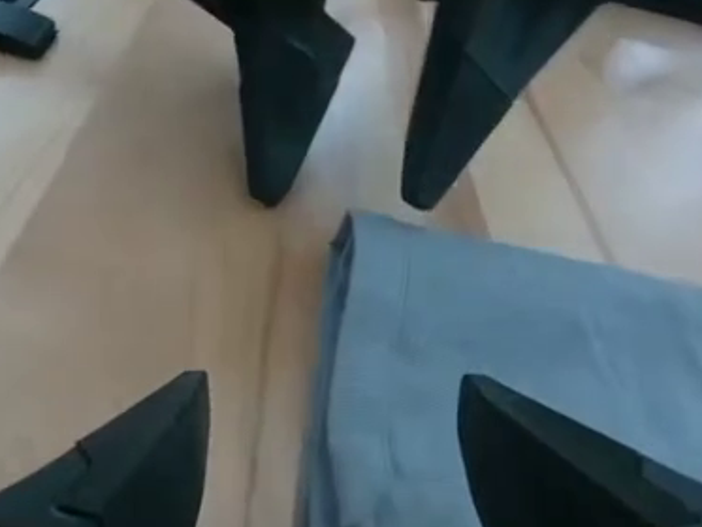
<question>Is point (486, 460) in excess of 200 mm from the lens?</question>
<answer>no</answer>
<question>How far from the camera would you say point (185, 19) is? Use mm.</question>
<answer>The camera is 282 mm from point (185, 19).</answer>
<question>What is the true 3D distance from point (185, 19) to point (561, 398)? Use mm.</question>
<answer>Somewhere around 232 mm.</answer>
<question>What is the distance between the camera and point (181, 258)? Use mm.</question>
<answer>166 mm or so.</answer>
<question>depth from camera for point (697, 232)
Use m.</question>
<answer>The camera is 0.251 m from point (697, 232).</answer>
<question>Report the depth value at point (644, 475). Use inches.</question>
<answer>About 2.8 in from the camera.</answer>
